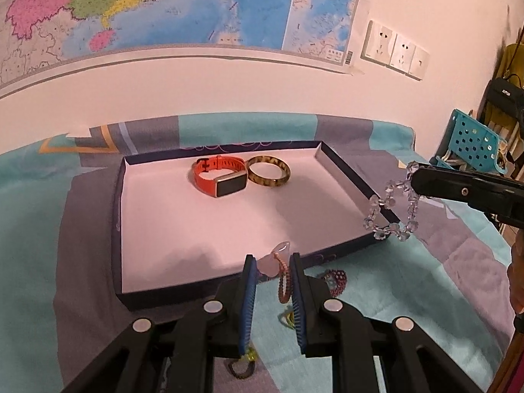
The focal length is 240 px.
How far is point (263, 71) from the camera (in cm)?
34.3
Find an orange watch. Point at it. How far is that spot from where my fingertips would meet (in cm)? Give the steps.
Where the fingertips would meet: at (270, 262), depth ≈ 13.1 cm
Orange watch: at (231, 182), depth ≈ 26.7 cm
Forward = object depth − fingertip depth = 26.7 − 13.1 = 13.6 cm
Right of the fingertips ≈ -4.4 cm
Down from the fingertips ≈ -5.6 cm
Distance = √(forward² + right² + down²) = √(13.6² + (-4.4)² + (-5.6)²) = 15.4 cm
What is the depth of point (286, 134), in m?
0.416
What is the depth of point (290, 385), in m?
0.136
